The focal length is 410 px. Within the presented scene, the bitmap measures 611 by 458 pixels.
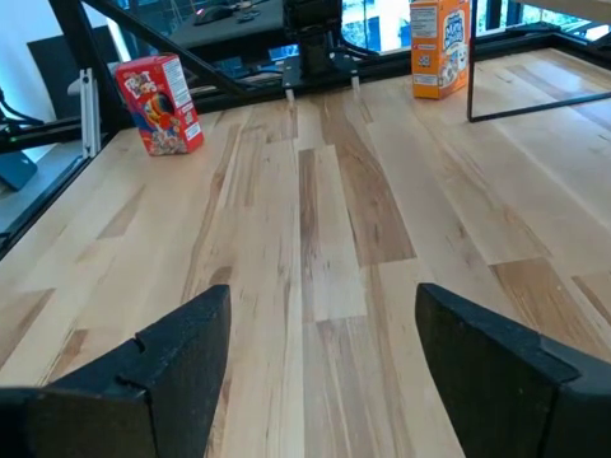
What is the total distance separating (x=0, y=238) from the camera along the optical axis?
1.460 ft

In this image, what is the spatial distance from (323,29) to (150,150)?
32.6 cm

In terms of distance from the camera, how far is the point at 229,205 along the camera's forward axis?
0.428m

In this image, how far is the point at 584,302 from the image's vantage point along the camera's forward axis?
0.837ft

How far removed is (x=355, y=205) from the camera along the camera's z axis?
0.387m

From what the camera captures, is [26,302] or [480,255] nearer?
[480,255]

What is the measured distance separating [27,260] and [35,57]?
150.27 inches

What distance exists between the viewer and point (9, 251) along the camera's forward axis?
0.429 meters

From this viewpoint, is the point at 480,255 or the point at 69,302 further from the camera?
the point at 69,302

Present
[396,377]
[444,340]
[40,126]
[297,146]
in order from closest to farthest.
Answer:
1. [444,340]
2. [396,377]
3. [297,146]
4. [40,126]

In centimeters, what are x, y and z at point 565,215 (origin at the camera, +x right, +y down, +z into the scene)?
(20.0, -1.0, 32.4)

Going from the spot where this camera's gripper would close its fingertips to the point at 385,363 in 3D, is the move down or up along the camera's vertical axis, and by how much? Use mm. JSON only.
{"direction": "down", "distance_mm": 60}

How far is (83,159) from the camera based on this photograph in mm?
622

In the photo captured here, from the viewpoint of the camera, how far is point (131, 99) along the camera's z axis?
540mm

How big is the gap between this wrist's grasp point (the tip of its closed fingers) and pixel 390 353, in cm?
15.6

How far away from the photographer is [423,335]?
102 millimetres

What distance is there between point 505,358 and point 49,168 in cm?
394.1

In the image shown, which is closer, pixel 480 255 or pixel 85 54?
pixel 480 255

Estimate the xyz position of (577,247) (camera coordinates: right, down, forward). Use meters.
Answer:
(0.189, 0.013, 0.294)

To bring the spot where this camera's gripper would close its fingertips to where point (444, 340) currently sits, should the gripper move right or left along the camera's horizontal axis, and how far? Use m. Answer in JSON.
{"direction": "right", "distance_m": 0.024}

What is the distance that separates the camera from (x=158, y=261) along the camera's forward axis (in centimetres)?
36.7

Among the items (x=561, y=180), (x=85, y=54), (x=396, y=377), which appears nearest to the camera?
(x=396, y=377)

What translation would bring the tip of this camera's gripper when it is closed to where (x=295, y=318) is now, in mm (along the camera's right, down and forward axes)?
(-13, 43, 174)

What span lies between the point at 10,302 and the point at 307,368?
0.284 metres

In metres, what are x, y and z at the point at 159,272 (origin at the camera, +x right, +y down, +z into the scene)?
(-0.127, 0.038, 0.352)

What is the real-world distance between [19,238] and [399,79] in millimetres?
578

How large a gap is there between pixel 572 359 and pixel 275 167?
43.4cm
